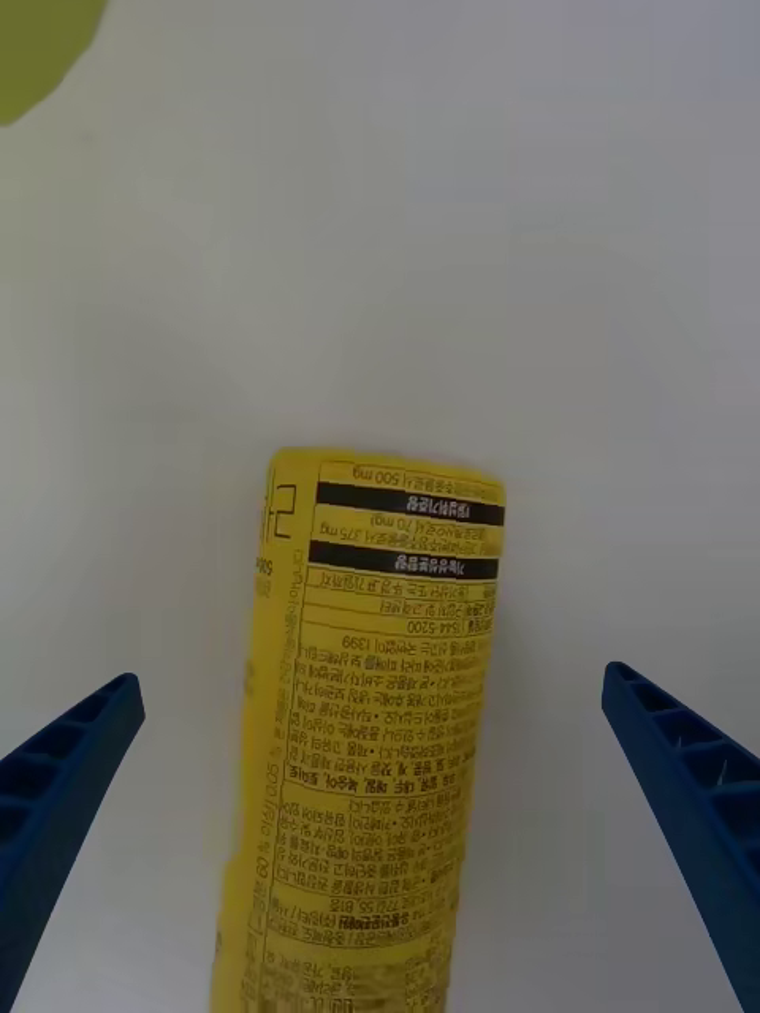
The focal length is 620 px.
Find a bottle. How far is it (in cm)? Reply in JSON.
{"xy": [374, 744], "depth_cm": 13.7}
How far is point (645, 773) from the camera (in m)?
0.117
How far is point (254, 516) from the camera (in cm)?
19.7
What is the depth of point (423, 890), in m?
0.143
